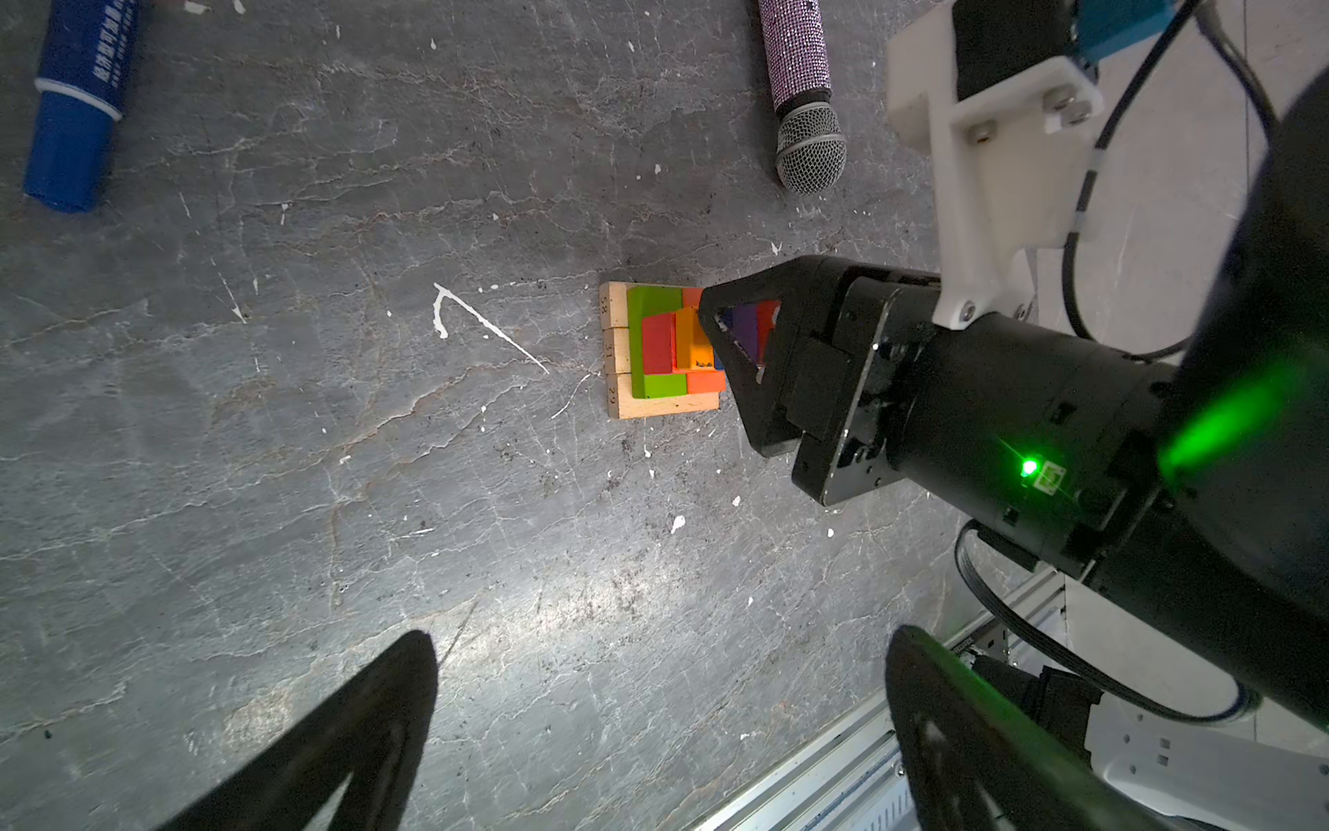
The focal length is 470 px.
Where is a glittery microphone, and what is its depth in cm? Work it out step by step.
Location: (810, 140)
Edge pixels: (772, 98), (831, 91)
Span in pixels = sqrt((831 - 772)^2 + (98 - 91)^2) = 59 px
Actual span ≈ 4.0 cm
Depth = focal length * actual span / span in pixels = 470 * 4.0 / 59 = 31.9 cm
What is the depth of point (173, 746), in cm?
18.1
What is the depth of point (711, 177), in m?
0.325
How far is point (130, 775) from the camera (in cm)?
17.4
